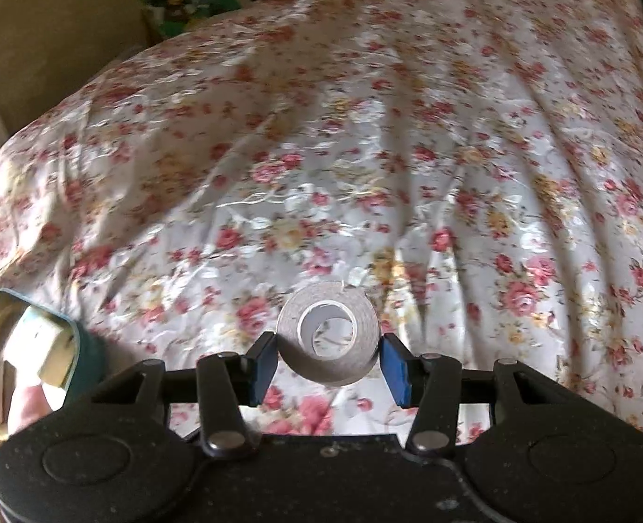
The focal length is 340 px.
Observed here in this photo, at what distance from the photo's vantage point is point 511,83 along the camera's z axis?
1.224 feet

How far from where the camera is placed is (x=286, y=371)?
0.234 meters

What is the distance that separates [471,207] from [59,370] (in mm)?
385

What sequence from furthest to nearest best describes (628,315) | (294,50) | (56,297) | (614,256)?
(294,50) > (56,297) > (614,256) > (628,315)

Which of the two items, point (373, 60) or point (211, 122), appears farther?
point (373, 60)

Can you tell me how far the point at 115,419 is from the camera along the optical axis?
0.056m

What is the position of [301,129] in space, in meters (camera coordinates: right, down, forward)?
(-0.024, -0.151, 0.380)

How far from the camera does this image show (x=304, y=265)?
272 mm

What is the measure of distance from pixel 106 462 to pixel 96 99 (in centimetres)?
43.3

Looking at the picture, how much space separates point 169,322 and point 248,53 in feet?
1.066

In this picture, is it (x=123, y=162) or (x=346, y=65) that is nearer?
(x=123, y=162)

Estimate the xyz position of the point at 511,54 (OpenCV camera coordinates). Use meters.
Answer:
(0.290, -0.317, 0.409)

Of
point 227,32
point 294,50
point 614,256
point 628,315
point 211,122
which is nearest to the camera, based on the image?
point 628,315

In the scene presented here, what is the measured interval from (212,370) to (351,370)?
0.063 m

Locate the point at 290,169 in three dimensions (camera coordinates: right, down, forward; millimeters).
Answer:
(-31, -90, 334)

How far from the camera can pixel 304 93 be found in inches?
15.92

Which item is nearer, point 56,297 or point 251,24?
point 56,297

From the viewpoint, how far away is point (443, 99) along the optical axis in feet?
1.281

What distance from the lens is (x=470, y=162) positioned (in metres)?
0.318

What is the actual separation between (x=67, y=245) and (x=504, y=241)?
1.391 feet

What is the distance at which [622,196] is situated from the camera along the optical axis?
25.7 cm

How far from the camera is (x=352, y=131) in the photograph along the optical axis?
14.09 inches

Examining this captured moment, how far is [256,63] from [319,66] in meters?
0.100
